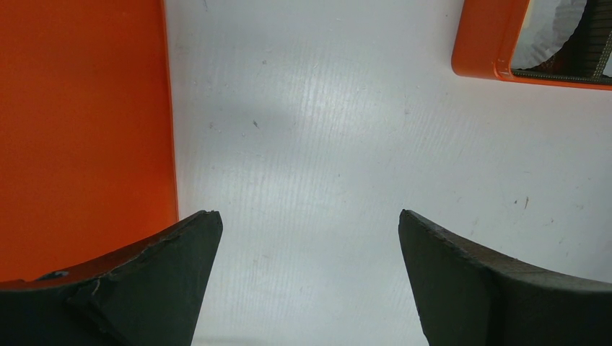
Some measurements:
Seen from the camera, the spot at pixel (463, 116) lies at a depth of 28.9 cm.
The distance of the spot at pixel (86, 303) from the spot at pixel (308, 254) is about 25.3 cm.
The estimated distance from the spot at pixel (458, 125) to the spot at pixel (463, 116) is 0.9 cm.
